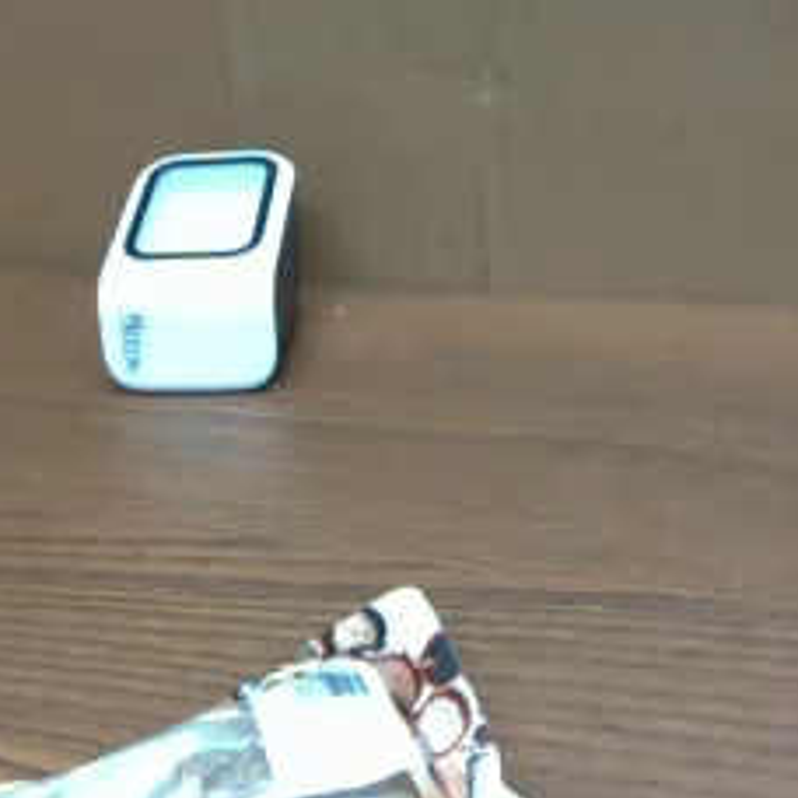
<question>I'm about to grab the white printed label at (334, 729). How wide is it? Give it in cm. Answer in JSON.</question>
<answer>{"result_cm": 3.6}</answer>
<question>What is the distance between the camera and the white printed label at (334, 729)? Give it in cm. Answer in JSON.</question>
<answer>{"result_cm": 30.9}</answer>
